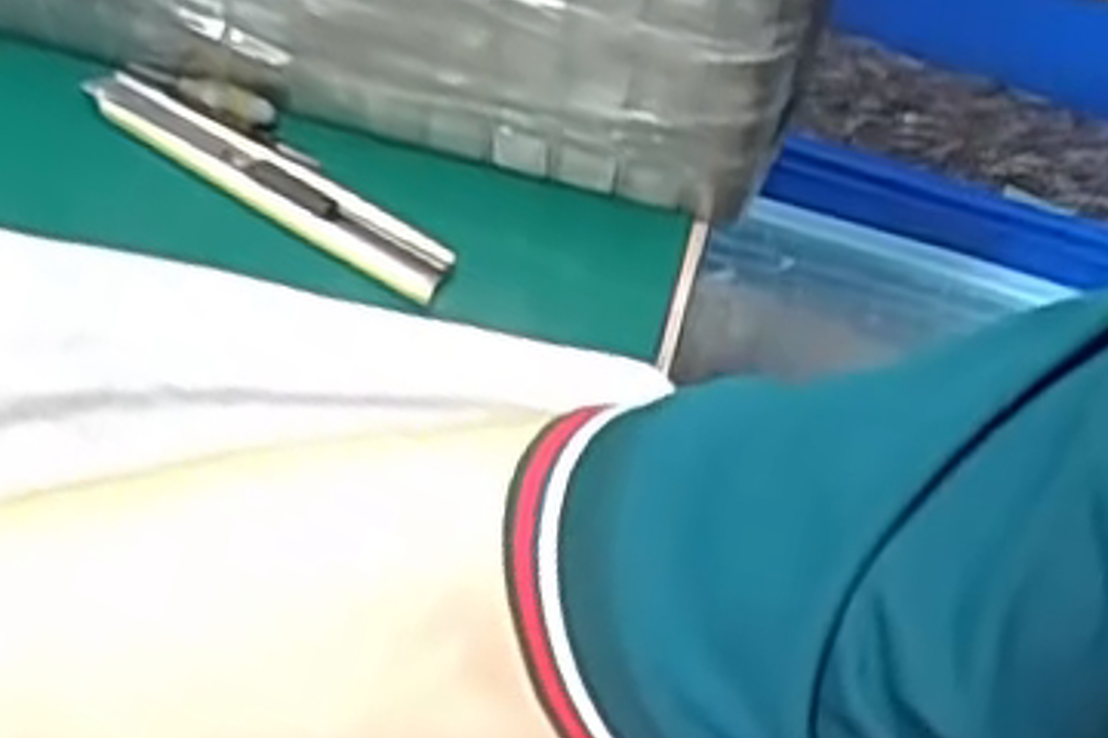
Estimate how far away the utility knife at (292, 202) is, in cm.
51.4
